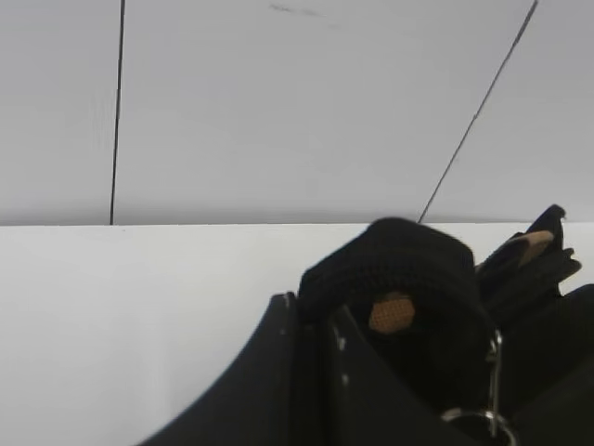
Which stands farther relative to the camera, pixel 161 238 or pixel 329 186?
pixel 329 186

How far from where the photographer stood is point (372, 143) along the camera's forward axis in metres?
0.473

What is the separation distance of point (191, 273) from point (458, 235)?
13.19 inches

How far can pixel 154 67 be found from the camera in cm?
36.6

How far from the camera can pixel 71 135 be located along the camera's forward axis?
0.386 m

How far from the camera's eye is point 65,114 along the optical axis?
0.373m

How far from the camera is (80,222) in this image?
44.4cm

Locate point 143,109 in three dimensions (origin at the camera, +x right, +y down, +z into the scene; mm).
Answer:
(-130, -83, 387)

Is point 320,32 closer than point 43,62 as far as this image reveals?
No

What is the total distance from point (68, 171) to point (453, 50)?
0.364 metres

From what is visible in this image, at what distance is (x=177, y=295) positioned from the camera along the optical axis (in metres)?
0.394

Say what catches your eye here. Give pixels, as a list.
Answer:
- metal clasp (492, 391)

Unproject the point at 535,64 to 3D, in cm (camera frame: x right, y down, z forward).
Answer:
(23.5, -14.1, 45.4)

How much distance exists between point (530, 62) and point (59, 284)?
1.554ft

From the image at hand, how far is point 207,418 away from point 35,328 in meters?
0.328

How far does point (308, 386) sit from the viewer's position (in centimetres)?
10.1

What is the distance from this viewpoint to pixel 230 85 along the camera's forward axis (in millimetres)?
392

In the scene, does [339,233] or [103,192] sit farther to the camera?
[339,233]
